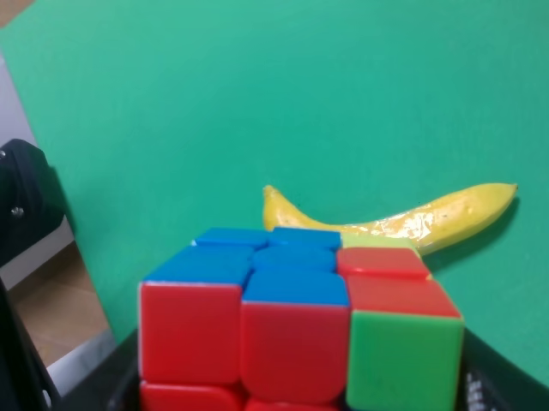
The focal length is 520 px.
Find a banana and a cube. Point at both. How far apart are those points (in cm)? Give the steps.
Banana: at (456, 216), depth ≈ 31.9 cm
Cube: at (294, 331), depth ≈ 9.0 cm
Gap in the image plane ≈ 10.7 cm
Depth gap = 31.9 - 9.0 = 22.9 cm
Total distance = sqrt(gap in the image plane^2 + depth gap^2) = sqrt(10.7^2 + 22.9^2) = 25.3 cm
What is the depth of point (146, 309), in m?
0.094
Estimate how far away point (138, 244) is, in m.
0.430
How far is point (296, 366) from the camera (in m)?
0.092
